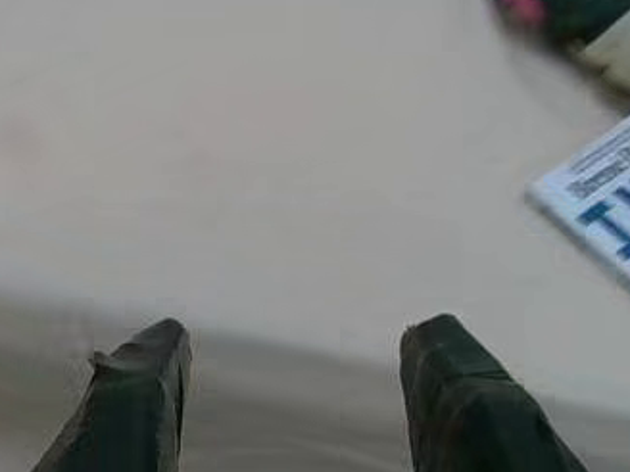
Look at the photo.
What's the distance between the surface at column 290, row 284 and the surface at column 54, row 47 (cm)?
About 25.4cm.

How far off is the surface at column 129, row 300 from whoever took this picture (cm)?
About 42.9cm.

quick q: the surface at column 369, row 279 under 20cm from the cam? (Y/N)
N.

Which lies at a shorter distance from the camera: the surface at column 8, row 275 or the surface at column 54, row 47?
The surface at column 8, row 275.

